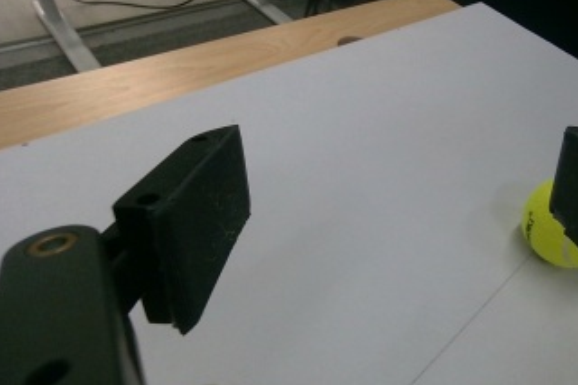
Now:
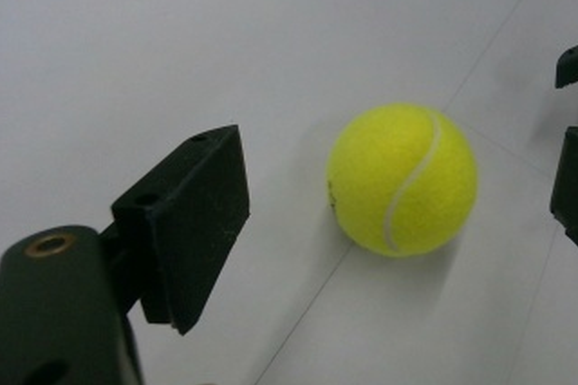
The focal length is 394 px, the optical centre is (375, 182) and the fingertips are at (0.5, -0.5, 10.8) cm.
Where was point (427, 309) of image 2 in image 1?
[570, 309]
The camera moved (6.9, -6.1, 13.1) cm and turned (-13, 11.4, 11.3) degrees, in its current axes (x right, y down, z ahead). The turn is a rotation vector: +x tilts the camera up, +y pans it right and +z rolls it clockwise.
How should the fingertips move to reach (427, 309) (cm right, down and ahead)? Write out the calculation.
Same point in image 1: (570, 309)
Lens distortion: small
Without the rotation = (570, 309) rotated by (13, -11.4, -11.3) degrees = (486, 182)
Shift in y = 182 - 309 = -127 px
Pixels from centre = 182 - 182 = 0 px
Depth = (focal length * move down - pixels from centre * move ahead) / shift = (394 * (-6.1) - 0 * 13.1) / (-127) = (-2403.4 - 0) / (-127) = -2403.4 / (-127) = 18.9 cm
Right of the camera = (x - centre x) * depth / focal length = (427 - 375) * 18.9 / 394 = 2.5 cm
Down from the camera = (y - centre y) * depth / focal length = (309 - 182) * 18.9 / 394 = 6.1 cm
Offset = (right, down, depth) - fingertips = (2.5, 6.1, 18.9) - (0.5, -0.5, 10.8) = (2.0, 6.6, 8.1) cm
Between the fingers? no
